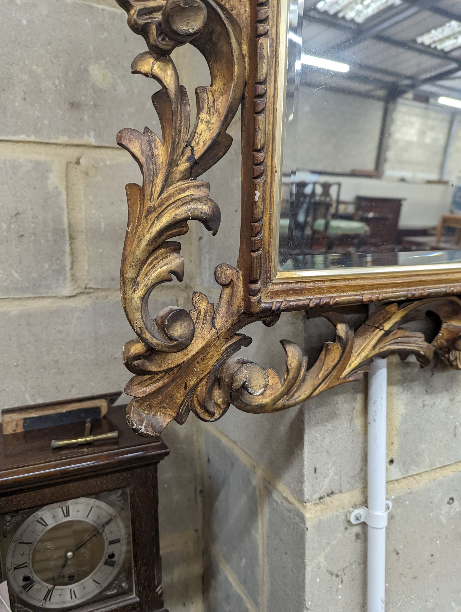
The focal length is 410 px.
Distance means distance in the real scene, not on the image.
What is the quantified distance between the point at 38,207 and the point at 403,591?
843 mm

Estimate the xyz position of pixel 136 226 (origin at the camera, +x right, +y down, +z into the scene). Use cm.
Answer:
(-9, -7, 38)

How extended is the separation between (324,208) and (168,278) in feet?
0.60

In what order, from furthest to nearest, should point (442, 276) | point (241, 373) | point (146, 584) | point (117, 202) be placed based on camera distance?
point (117, 202) → point (146, 584) → point (442, 276) → point (241, 373)

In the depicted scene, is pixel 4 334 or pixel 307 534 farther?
pixel 4 334

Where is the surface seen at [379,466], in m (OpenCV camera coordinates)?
(0.21, 0.22, 0.57)

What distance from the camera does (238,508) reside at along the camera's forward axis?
0.74m

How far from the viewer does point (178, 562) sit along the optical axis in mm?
885

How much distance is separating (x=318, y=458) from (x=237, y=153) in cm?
46

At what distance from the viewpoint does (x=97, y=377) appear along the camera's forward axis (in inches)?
30.3

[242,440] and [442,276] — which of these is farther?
[242,440]

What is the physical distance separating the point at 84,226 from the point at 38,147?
0.47 feet

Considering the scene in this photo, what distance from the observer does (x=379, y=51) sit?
1.45 feet

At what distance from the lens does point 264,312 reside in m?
0.41

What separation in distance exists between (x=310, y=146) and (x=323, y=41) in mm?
99

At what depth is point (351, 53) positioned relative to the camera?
425mm

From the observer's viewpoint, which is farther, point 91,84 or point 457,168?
point 91,84

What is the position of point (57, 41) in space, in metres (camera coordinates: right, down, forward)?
(-0.28, -0.43, 0.66)

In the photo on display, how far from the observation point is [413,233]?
515 mm

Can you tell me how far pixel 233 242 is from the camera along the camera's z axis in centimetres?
66

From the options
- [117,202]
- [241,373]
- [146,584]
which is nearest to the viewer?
[241,373]

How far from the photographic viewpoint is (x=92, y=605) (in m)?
0.61

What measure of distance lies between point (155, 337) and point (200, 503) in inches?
26.0
